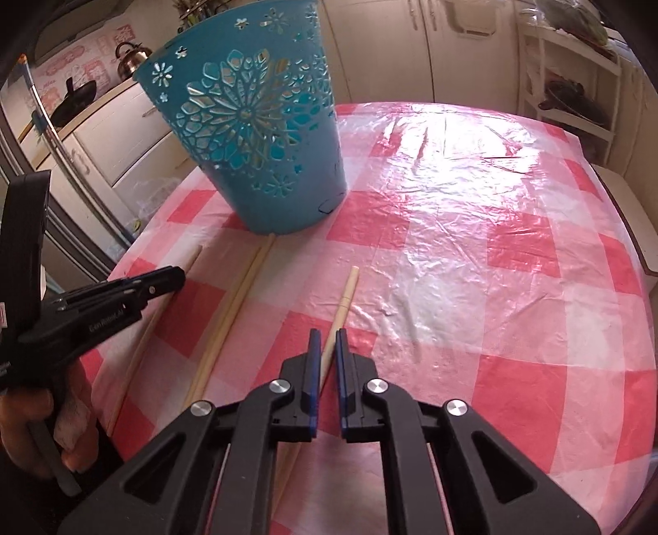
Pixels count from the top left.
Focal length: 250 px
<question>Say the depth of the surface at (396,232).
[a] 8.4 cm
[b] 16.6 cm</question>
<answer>b</answer>
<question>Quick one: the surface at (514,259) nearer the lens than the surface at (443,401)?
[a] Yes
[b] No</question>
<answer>b</answer>
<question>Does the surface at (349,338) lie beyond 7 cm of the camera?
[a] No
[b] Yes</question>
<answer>b</answer>
